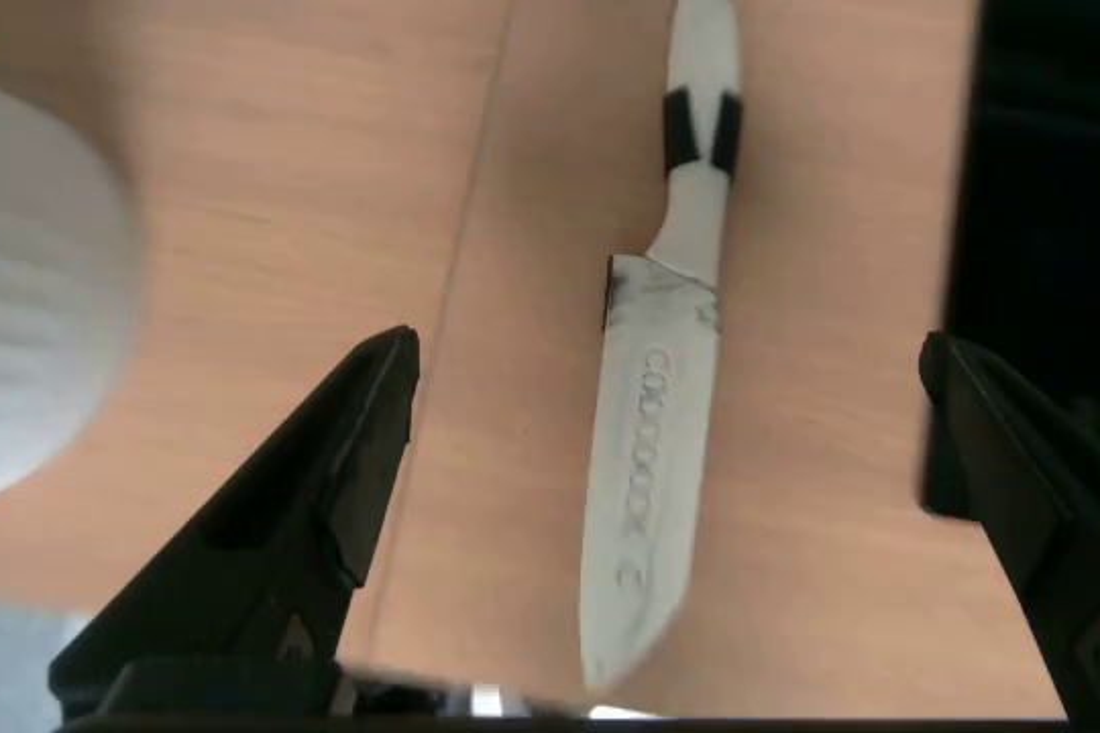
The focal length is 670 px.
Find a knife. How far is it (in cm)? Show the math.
Pixel: (663, 284)
Edges: (606, 338), (718, 349)
Span in the image = √((718 - 606)² + (349 - 338)²) = 113 px
True span ≈ 4.6 cm
Distance = focal length × true span / span in the image = 670 × 4.6 / 113 = 27.3 cm
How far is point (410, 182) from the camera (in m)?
0.298
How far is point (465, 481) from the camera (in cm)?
28.1
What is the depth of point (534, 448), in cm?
28.4
